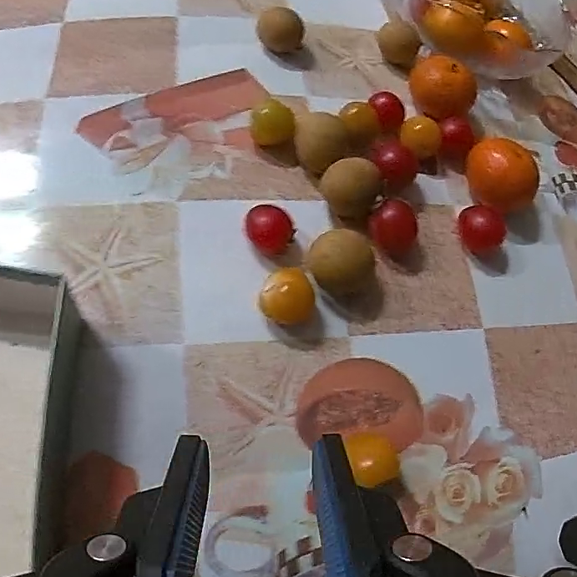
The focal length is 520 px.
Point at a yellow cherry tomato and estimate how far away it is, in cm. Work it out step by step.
Position in the image: (289, 295)
Edge pixels: (286, 268), (286, 325)
Size in the image = 325 - 268 = 57 px
True size ≈ 2.1 cm
Depth = focal length * true size / size in the image = 520 * 2.1 / 57 = 19.2 cm
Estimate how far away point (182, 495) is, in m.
0.090
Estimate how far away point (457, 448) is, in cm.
19.8
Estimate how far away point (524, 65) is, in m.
0.243
